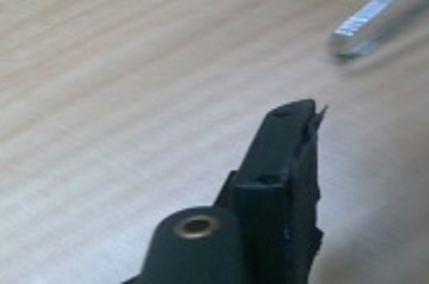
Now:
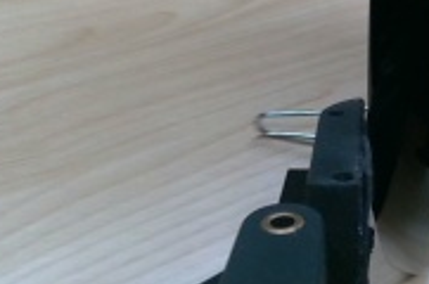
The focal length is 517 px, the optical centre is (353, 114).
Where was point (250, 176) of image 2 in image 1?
[286, 62]
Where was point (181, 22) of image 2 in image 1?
out of view
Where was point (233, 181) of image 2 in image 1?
[263, 71]
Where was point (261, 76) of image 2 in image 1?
out of view
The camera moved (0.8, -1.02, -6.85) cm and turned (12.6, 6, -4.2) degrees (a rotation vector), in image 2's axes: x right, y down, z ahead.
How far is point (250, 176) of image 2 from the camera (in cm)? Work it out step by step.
Match in image 1: (286, 62)
Lens distortion: small
With the camera's turn undone = (286, 62) rotated by (-12.6, -6, 4.2) degrees = (230, 169)
Shift in x = 230 - 250 = -20 px
Pixels from centre = 230 - 353 = -123 px
Depth = (focal length · move right - pixels from centre · move ahead) / shift = (517 · 0.8 - (-123) · (-6.85)) / (-20) = (413.6 - 842.55) / (-20) = -428.95 / (-20) = 21.4 cm
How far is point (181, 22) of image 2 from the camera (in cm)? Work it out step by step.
Match in image 1: out of view, so can't triangulate
Depth ≈ 28.4 cm
